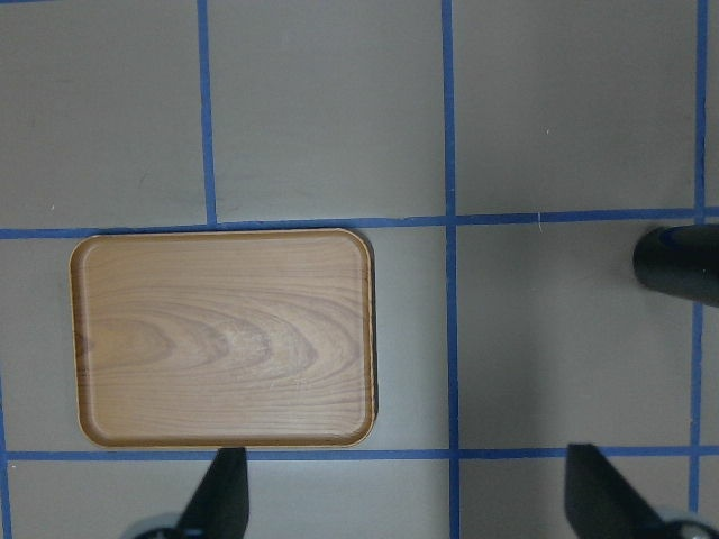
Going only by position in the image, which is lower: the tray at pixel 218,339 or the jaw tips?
The jaw tips
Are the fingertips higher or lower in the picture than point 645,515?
Higher
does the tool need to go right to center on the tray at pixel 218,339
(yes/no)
No
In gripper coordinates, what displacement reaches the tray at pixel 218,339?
Left by 6.4 inches; down by 2.1 inches; forward by 14.8 inches
